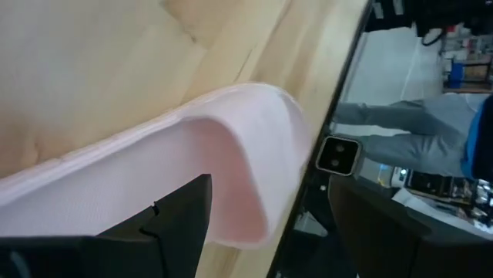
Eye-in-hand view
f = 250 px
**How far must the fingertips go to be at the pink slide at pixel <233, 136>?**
approximately 3.8 cm

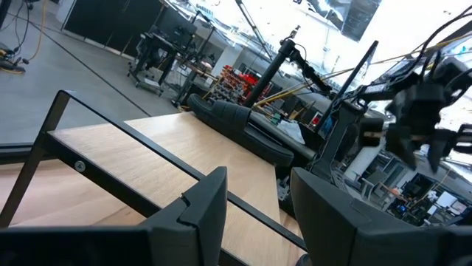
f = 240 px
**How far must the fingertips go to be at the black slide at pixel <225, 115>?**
approximately 33.9 cm

